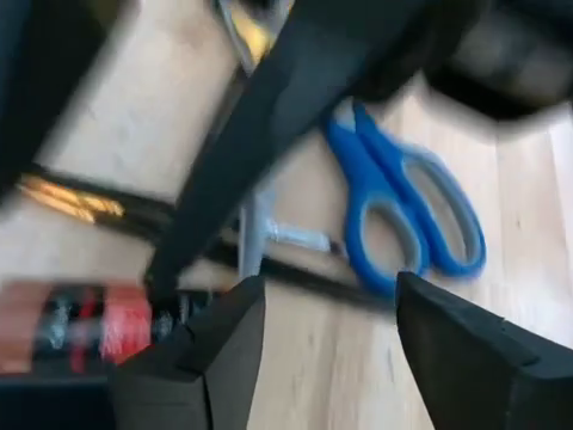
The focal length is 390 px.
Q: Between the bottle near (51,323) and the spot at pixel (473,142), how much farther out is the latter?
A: 5.0 in.
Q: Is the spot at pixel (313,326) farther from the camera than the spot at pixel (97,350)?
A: Yes.
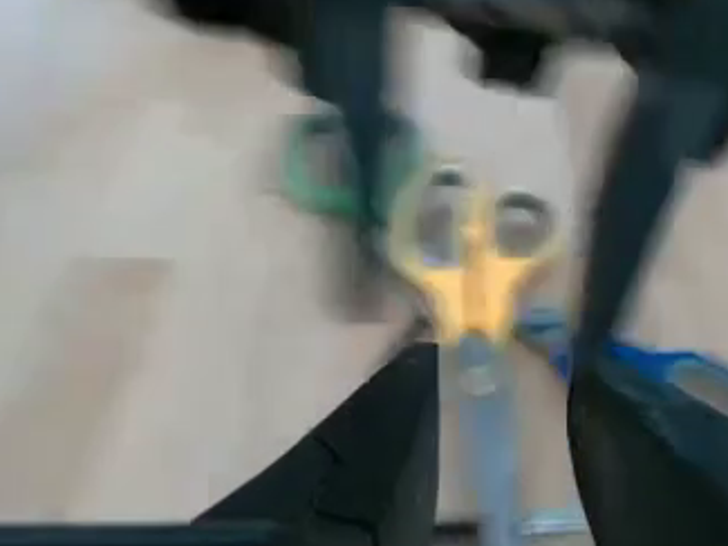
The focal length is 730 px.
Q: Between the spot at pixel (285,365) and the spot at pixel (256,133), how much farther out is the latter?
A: 3.7 in.
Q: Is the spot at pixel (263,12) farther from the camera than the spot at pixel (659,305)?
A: No.
